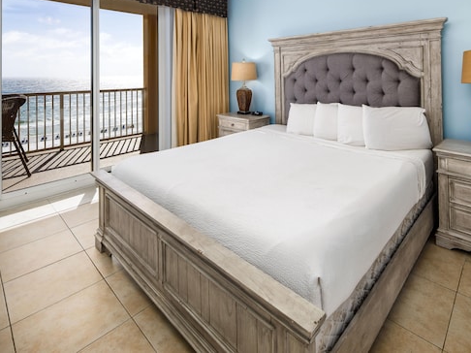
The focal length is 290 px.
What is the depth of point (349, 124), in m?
2.639
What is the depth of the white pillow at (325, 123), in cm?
288.1
